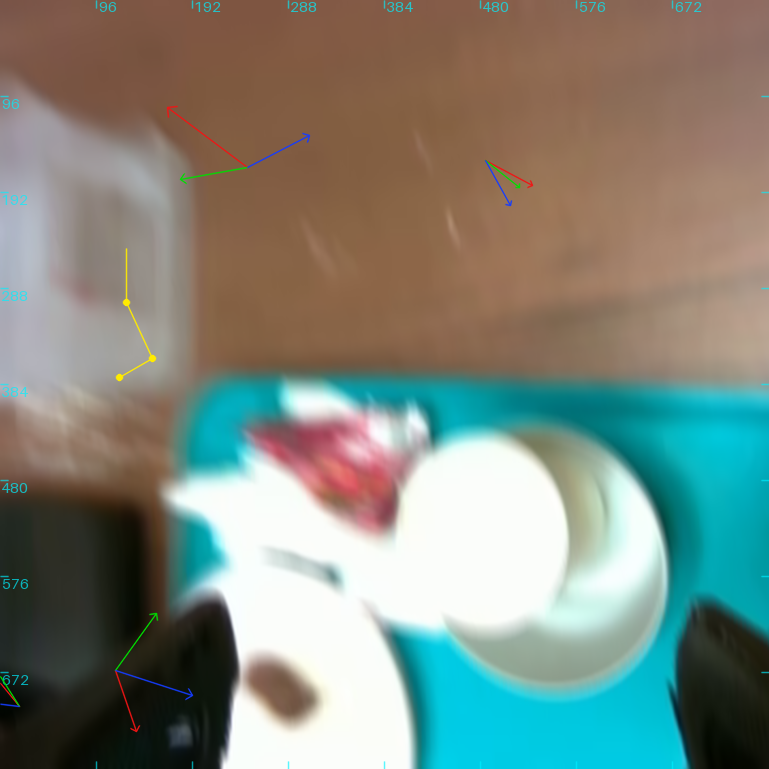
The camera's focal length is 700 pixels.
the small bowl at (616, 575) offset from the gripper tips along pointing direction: 0.188 m
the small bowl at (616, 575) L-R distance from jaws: 0.076 m right
